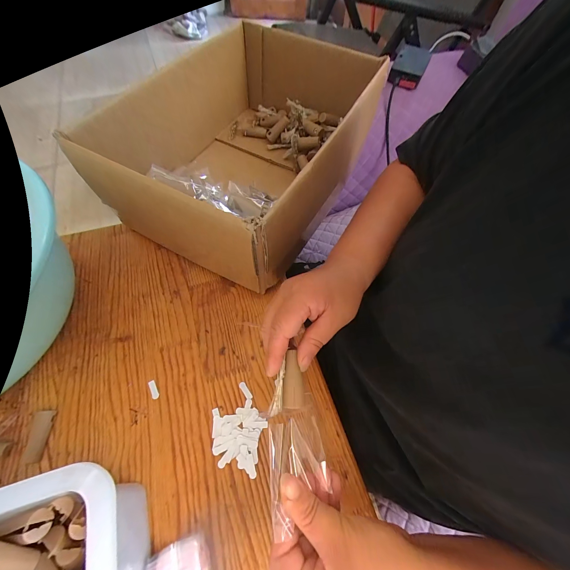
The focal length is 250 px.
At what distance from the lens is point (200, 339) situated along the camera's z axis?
1.102ft

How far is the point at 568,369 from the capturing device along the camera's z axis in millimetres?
148

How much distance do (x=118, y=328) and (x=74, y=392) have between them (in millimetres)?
84

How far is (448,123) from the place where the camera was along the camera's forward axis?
0.237 metres

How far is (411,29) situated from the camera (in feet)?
2.875

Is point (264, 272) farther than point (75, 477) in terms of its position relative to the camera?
Yes

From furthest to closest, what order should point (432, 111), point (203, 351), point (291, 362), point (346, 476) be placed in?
1. point (432, 111)
2. point (203, 351)
3. point (346, 476)
4. point (291, 362)

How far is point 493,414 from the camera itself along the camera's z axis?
0.166 meters

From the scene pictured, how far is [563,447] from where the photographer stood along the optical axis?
0.139 m

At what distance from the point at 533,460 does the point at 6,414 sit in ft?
1.597

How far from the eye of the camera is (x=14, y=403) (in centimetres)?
29.3

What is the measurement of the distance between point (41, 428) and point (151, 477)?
137mm

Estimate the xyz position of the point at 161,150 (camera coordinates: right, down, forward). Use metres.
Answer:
(-0.201, -0.219, 0.407)

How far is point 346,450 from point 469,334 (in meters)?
0.187

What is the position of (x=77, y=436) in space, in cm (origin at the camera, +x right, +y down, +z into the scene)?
(-23.4, 17.0, 28.2)

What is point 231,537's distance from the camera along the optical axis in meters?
0.249

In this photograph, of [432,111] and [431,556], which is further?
[432,111]

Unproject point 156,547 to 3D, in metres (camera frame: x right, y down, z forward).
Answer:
(-0.122, 0.250, 0.239)

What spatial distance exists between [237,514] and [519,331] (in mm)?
301

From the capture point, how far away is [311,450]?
0.701 ft

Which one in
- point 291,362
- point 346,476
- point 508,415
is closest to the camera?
point 508,415

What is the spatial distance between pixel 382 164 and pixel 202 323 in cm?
58.5
